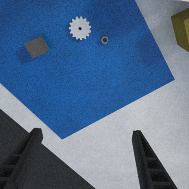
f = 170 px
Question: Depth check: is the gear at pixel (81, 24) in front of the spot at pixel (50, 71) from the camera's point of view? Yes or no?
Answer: Yes

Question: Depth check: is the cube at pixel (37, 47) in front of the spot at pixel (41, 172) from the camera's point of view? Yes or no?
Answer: Yes

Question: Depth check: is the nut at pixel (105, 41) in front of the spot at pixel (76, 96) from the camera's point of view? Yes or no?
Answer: Yes

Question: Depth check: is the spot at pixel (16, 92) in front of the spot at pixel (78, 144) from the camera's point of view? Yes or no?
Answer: Yes

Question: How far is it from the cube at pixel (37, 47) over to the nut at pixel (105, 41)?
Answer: About 12.8 centimetres

